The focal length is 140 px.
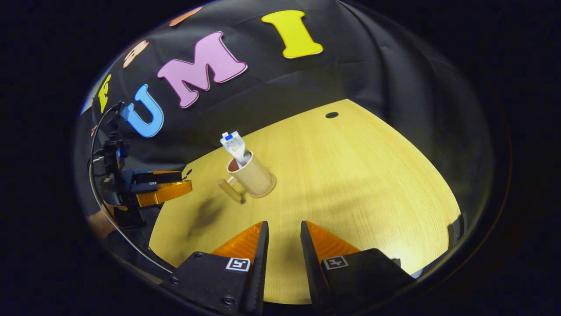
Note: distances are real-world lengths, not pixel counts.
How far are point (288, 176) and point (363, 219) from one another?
0.221 meters

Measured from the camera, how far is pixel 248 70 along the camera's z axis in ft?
1.460

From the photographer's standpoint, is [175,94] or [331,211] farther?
[175,94]

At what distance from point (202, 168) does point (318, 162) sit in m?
0.620

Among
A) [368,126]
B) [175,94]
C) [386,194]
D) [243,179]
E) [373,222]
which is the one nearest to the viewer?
[373,222]

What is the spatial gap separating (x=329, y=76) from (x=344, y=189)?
534 millimetres

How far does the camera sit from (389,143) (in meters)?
0.276

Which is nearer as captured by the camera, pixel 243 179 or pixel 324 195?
pixel 324 195

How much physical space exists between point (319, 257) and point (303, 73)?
2.080 feet

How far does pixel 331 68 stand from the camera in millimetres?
442

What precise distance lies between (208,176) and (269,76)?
55.8cm

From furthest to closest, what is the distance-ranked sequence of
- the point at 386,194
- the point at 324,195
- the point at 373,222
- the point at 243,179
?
the point at 243,179, the point at 324,195, the point at 386,194, the point at 373,222

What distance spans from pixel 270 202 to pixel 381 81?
2.300 ft

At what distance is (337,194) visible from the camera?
25.8cm

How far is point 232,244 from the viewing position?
9.2 cm

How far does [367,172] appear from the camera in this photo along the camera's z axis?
258mm

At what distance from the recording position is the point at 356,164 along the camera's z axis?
0.947ft

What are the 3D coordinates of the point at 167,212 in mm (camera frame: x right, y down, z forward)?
(-623, 316, 533)

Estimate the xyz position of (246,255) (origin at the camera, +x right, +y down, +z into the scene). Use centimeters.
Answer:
(-2.5, 7.8, 8.0)

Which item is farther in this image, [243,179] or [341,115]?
[341,115]

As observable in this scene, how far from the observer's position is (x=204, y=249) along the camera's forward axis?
270 millimetres

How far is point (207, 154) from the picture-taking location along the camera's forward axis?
0.791 m

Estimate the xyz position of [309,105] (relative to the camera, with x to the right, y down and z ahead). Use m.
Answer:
(0.134, -0.300, 0.605)
